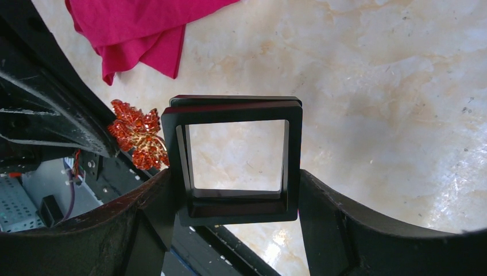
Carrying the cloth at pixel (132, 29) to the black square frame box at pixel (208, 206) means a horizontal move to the right in the frame.
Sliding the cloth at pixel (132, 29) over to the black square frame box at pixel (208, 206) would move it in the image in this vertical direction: down.
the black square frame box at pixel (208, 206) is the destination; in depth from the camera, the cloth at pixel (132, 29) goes closer
